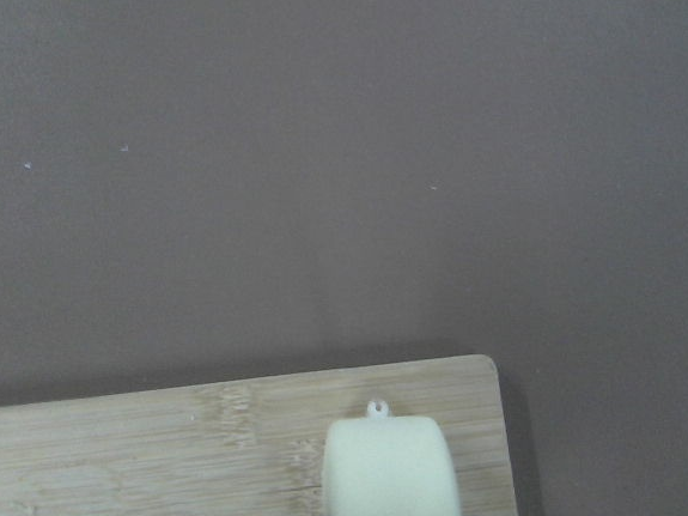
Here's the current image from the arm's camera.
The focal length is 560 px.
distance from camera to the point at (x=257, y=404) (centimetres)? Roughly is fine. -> 18 centimetres
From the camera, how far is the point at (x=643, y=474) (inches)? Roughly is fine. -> 7 inches
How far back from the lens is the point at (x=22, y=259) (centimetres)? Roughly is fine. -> 21 centimetres
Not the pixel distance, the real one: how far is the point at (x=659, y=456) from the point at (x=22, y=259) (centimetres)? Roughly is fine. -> 24 centimetres
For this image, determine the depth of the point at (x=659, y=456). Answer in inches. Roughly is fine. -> 7 inches
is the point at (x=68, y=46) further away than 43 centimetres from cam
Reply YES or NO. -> NO
